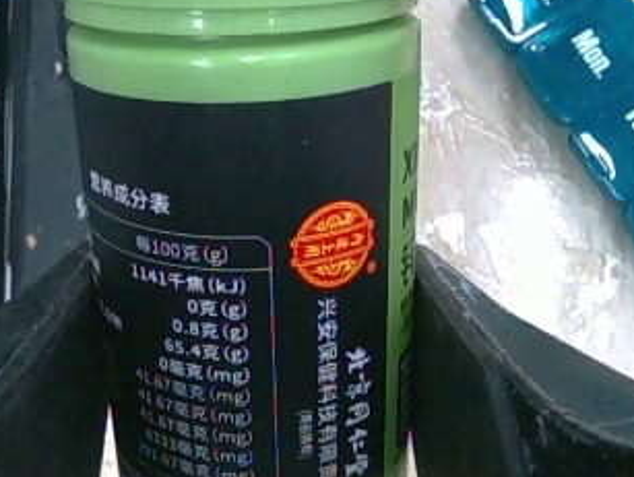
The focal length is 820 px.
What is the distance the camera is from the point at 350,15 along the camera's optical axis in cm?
9.3

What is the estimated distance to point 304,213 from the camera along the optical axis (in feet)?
0.33

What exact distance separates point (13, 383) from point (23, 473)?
1.1 centimetres

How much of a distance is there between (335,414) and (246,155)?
0.04 meters

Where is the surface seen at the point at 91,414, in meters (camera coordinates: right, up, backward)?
(-0.033, -0.026, -0.120)

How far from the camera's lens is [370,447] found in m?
0.12

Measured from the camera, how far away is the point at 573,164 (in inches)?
10.76

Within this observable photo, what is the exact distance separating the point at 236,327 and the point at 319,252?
0.57 inches

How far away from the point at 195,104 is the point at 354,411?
51 mm

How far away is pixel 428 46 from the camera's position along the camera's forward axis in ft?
0.91

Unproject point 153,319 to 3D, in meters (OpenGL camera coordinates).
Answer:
(-0.022, -0.011, -0.109)

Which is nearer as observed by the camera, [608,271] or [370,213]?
[370,213]

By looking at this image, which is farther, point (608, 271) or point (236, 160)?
point (608, 271)

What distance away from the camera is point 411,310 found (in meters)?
0.13

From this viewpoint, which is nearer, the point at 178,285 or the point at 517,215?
the point at 178,285

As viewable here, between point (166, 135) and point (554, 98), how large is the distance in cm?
18.3

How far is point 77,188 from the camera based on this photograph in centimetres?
29.6

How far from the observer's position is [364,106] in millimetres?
99

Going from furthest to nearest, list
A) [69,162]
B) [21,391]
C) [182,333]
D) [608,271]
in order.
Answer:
[69,162], [608,271], [182,333], [21,391]

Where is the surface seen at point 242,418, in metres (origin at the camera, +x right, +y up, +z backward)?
(-0.010, -0.024, -0.112)

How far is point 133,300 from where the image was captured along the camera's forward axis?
11.0 centimetres

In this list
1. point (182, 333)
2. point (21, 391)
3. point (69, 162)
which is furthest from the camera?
point (69, 162)
